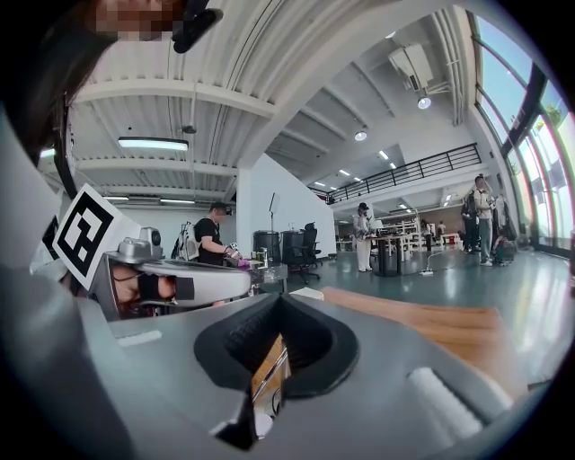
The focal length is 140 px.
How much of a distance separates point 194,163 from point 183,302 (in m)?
3.58

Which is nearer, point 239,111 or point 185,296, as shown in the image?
point 185,296

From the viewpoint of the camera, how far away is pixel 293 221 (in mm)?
4057

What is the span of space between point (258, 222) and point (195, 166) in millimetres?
2013

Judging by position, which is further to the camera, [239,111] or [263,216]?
[263,216]

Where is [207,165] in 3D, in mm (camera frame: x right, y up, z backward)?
(-1817, 1464, -2804)

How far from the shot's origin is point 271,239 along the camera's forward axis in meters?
3.08

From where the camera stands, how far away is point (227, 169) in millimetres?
3033

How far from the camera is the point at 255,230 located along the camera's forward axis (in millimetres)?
3210

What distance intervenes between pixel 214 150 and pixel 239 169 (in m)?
0.66

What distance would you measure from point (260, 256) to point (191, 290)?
74.37 inches

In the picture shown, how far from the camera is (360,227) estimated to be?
281.7cm

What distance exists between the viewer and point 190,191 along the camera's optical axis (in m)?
3.94

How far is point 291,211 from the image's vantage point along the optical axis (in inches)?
160.26

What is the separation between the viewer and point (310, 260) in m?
2.59

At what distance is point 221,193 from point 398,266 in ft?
17.86

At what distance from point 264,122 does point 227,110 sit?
22.39 inches

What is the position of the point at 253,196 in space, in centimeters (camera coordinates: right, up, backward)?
(-77.1, 77.7, -328.3)

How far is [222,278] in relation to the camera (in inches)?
4.84

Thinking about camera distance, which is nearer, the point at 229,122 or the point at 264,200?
the point at 229,122

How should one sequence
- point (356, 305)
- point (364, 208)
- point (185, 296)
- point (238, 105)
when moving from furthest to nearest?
point (364, 208) > point (238, 105) > point (356, 305) > point (185, 296)

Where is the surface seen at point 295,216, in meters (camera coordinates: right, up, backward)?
(0.316, 0.352, -4.135)

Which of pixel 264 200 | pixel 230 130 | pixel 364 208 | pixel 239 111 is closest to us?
pixel 239 111
